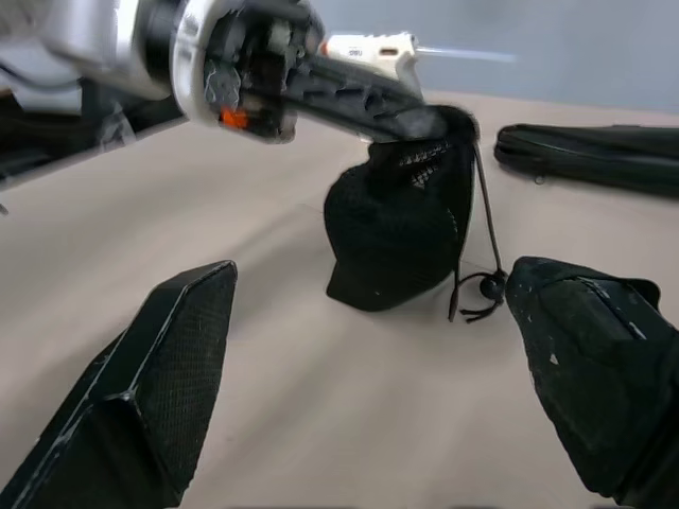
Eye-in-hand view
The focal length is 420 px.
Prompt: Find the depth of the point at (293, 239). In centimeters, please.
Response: 34.0 centimeters.

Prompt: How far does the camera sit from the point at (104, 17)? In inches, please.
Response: 7.3 inches.

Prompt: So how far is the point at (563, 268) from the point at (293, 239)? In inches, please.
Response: 10.6 inches.

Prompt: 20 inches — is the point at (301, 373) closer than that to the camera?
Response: Yep.

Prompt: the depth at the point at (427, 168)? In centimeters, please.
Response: 20.1 centimeters.

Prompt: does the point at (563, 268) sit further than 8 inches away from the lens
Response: Nope.

